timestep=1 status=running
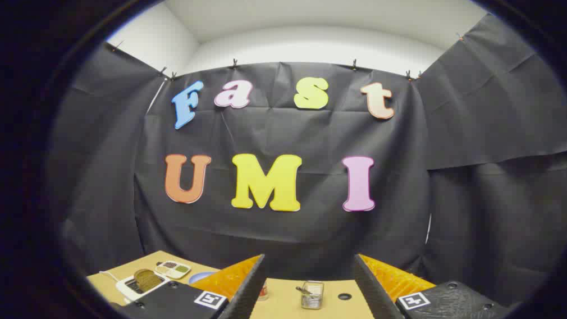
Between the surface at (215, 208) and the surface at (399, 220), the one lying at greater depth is the surface at (215, 208).
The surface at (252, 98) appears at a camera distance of 39.6 inches.
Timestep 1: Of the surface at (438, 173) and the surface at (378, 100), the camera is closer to the surface at (438, 173).
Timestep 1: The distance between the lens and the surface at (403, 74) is 35.4 inches.
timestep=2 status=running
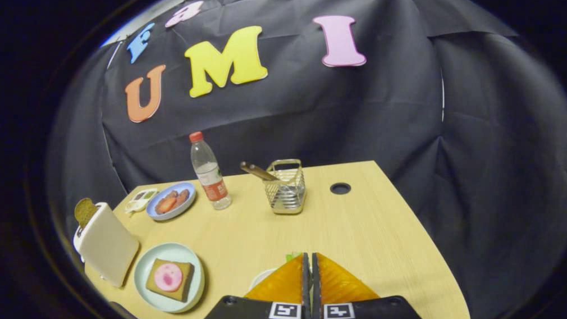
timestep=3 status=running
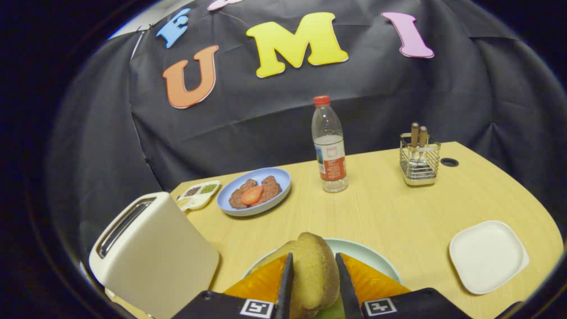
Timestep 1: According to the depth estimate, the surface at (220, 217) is 34.5 inches from the camera.
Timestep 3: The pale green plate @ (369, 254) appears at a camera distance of 7.2 inches.
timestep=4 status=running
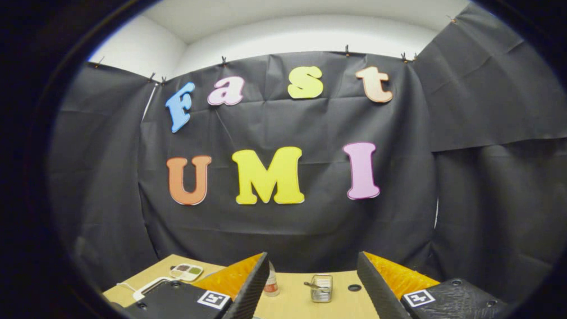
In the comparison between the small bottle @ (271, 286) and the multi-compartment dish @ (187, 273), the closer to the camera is the small bottle.
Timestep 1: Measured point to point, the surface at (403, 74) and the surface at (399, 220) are 43.0 inches apart.
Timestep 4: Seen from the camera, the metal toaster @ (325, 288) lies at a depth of 18.0 inches.
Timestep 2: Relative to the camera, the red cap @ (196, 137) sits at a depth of 15.6 inches.
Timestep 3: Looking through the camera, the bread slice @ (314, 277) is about 3.8 inches away.
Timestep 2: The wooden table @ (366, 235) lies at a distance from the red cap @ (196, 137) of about 17.3 inches.
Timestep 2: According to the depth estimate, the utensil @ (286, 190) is 16.6 inches from the camera.
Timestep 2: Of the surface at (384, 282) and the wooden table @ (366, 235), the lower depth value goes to the surface at (384, 282).
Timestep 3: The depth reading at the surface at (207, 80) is 26.5 inches.
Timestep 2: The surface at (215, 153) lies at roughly 30.1 inches from the camera.
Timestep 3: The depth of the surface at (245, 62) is 24.9 inches.
